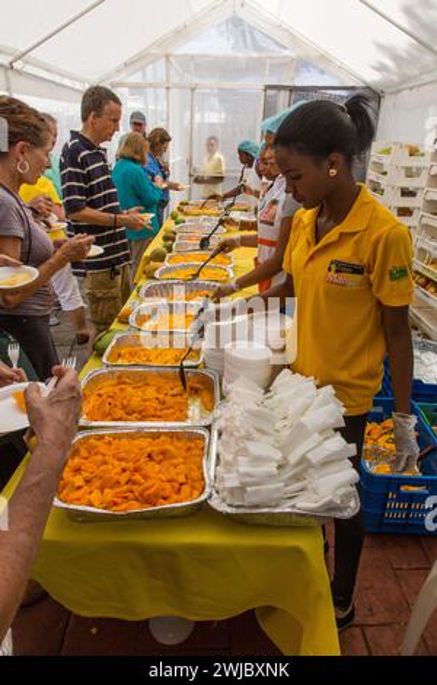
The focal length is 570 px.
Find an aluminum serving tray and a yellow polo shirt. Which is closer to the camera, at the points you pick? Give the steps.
Aluminum serving tray: at (142, 512), depth ~ 139.6 cm
Yellow polo shirt: at (348, 295), depth ~ 162.5 cm
Compare the depths: 139.6 < 162.5
Closer: aluminum serving tray
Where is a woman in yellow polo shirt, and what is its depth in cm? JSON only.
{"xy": [347, 289], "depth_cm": 161.9}
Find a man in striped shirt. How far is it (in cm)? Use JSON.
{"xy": [98, 206], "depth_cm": 306.8}
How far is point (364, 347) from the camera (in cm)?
168.1
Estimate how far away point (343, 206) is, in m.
1.62
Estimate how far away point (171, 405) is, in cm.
189.7
